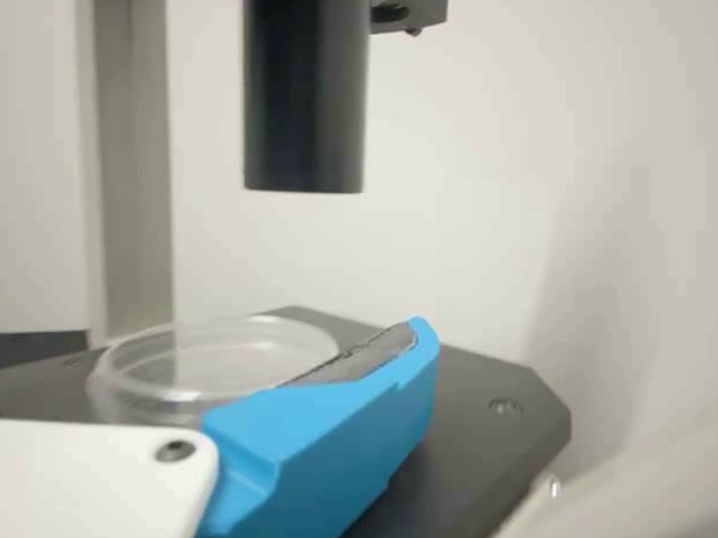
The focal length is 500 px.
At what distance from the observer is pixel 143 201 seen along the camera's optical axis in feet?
0.859

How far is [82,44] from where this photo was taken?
0.228 meters

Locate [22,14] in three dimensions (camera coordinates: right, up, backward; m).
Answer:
(-0.448, 0.340, -0.683)

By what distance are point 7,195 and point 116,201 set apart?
637 millimetres

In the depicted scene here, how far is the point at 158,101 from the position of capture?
255 millimetres

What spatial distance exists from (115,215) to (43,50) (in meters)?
0.608

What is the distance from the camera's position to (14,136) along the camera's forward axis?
28.59 inches

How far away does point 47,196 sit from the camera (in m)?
0.756

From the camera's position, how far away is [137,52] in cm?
24.3

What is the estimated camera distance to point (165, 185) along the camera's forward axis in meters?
0.267

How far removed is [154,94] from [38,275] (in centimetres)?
67.0

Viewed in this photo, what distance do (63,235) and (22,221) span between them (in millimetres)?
57

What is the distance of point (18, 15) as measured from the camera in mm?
682

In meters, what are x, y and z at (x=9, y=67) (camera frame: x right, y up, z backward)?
(-0.476, 0.275, -0.700)

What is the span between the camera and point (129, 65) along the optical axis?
24.3 cm

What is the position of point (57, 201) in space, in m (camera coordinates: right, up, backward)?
(-0.446, 0.100, -0.760)
